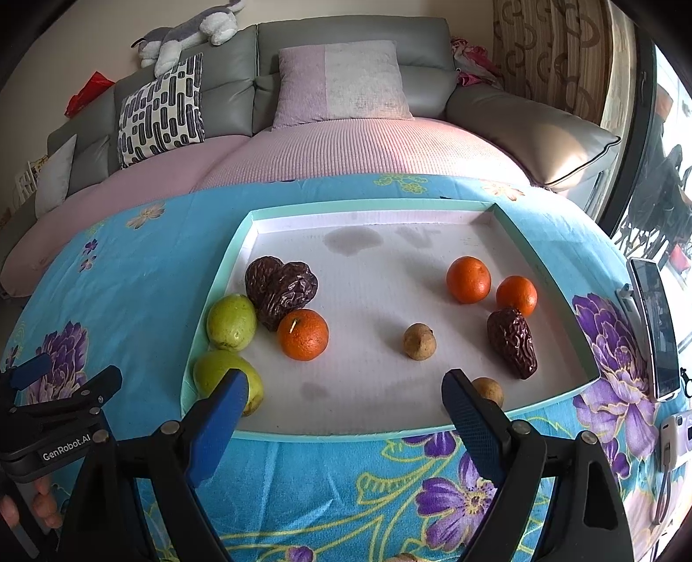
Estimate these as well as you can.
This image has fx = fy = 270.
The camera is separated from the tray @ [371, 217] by 0.295 m.
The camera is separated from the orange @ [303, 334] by 0.168 m.
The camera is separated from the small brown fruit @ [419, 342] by 0.168 m.
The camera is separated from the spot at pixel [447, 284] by 0.214 m.
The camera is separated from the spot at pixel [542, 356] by 0.171 m.
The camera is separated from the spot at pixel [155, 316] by 0.220 m.
